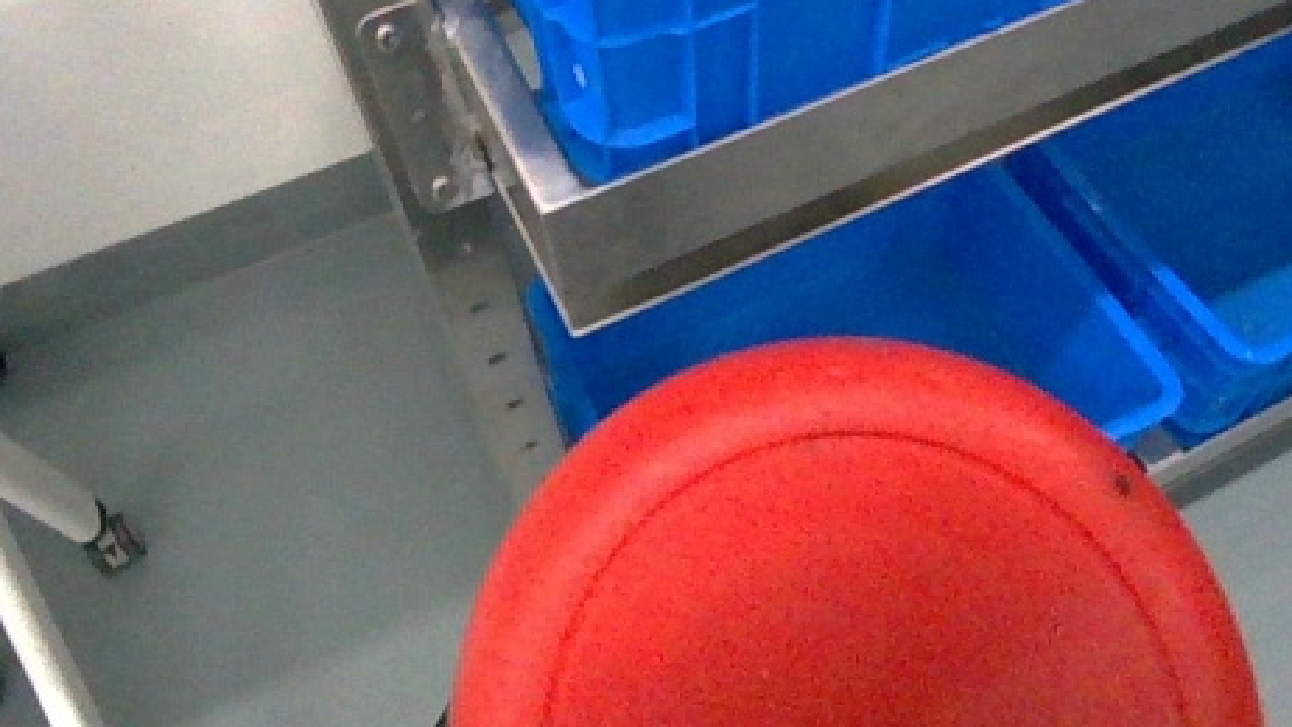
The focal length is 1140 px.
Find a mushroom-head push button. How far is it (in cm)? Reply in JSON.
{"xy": [857, 633], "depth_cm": 7.5}
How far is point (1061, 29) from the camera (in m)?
0.539
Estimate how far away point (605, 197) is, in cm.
47.9
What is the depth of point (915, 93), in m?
0.524
